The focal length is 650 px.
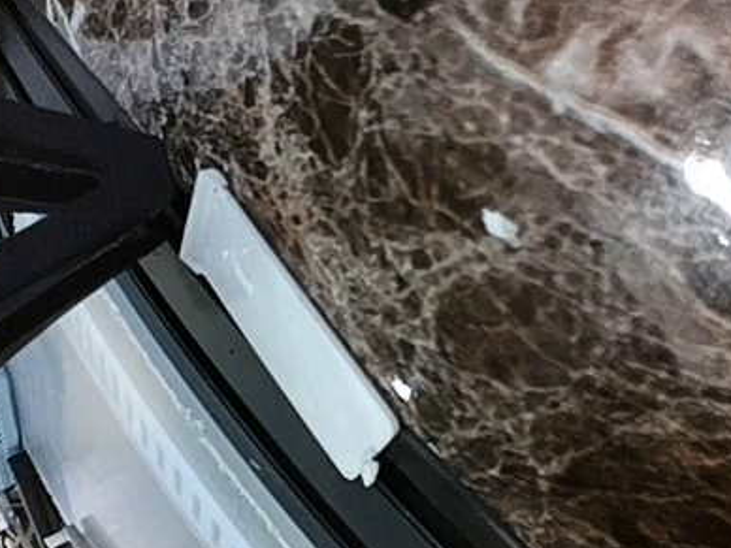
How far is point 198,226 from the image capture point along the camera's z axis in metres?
0.13

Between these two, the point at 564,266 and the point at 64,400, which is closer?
the point at 564,266

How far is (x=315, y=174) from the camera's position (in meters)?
0.10

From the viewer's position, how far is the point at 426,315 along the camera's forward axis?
0.09 meters

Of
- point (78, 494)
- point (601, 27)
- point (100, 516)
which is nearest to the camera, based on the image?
point (601, 27)

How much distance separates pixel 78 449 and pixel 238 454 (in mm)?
220

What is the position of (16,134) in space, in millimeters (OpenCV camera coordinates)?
(-67, -26, 109)

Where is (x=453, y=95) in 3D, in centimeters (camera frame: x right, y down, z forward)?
(1.1, -2.2, 7.7)

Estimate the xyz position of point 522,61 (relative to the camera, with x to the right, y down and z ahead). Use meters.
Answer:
(0.017, -0.024, 0.068)

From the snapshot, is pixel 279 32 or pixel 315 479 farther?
pixel 315 479

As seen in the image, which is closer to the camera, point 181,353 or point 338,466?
point 338,466

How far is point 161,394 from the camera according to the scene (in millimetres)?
181

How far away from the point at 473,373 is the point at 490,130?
3.4 cm

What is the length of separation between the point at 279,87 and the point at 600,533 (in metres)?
0.08

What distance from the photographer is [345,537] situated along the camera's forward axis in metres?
0.14

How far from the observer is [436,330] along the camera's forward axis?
9.2 cm

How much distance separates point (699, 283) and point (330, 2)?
0.06m

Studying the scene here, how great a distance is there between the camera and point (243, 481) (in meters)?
0.16

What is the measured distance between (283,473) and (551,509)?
0.08 metres

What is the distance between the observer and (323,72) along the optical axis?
93 mm

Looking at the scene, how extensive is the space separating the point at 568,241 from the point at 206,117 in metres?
0.08

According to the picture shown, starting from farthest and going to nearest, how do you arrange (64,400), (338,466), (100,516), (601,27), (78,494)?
(78,494)
(100,516)
(64,400)
(338,466)
(601,27)

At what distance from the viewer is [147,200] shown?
12.1 cm
